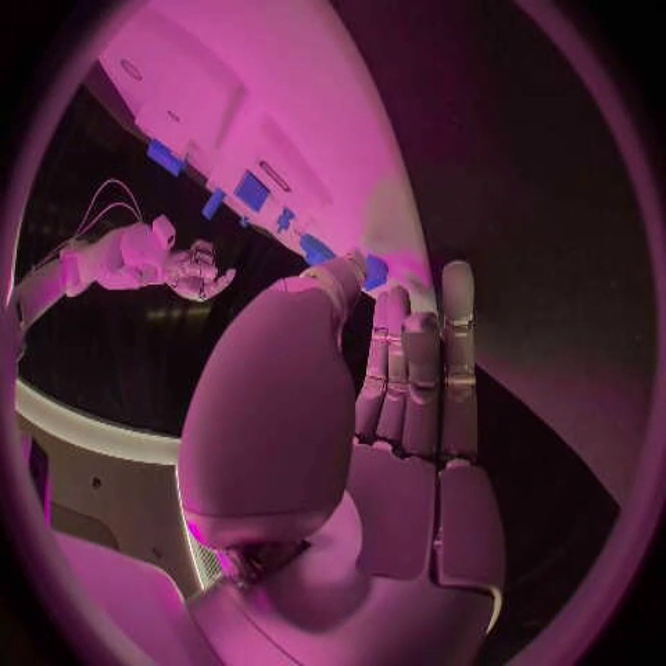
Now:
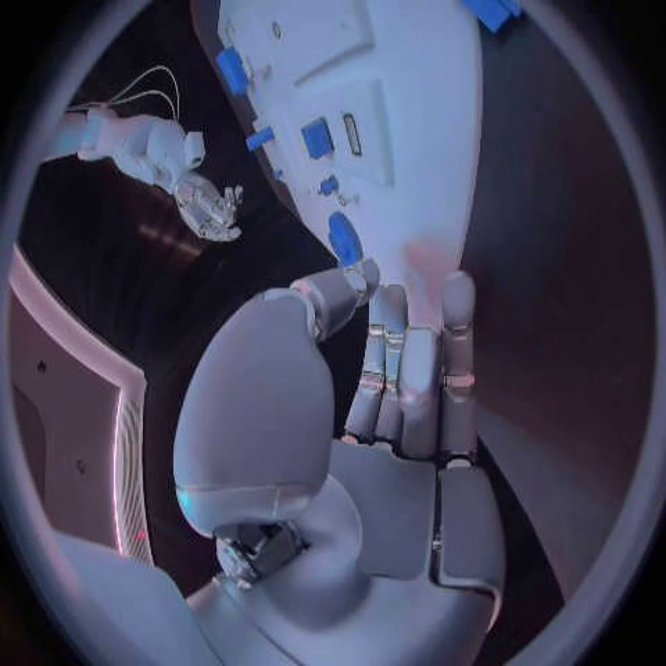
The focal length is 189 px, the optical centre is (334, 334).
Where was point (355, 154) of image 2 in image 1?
[287, 191]
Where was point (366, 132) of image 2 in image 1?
[283, 170]
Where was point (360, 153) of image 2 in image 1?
[289, 189]
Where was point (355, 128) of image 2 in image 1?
[273, 171]
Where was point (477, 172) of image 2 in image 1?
[400, 153]
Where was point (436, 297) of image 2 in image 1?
[418, 282]
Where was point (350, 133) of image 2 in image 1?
[273, 176]
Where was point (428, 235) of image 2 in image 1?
[384, 232]
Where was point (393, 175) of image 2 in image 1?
[327, 192]
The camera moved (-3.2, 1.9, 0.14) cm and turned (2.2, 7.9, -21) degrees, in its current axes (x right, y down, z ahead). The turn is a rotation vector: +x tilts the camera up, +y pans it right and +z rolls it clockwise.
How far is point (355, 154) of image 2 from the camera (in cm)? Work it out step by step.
In image 1: (287, 191)
Lens distortion: too large to triangulate
Depth by eye ≈ 10.8 cm
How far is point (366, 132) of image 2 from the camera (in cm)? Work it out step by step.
In image 1: (283, 170)
Lens distortion: too large to triangulate
Depth by eye ≈ 8.7 cm
